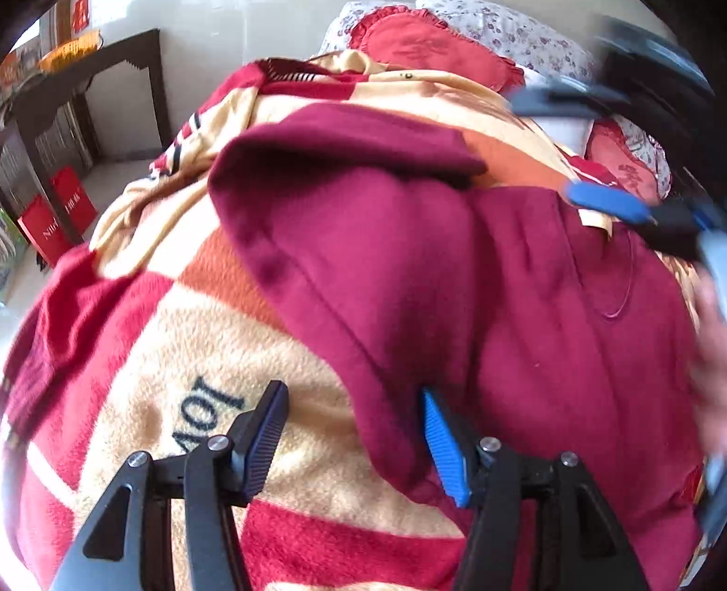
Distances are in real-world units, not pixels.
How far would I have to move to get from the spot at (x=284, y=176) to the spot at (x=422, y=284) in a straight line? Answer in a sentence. From the spot at (x=284, y=176) to the spot at (x=422, y=284) it is 98 millimeters.
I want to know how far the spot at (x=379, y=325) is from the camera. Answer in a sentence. The estimated depth of the spot at (x=379, y=325) from the camera is 108 millimeters.
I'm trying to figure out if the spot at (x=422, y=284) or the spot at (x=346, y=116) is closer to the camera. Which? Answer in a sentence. Between the spot at (x=422, y=284) and the spot at (x=346, y=116), the lens is nearest to the spot at (x=422, y=284).
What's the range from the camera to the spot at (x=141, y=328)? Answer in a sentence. From where the picture was taken, the spot at (x=141, y=328) is about 108 millimeters away.
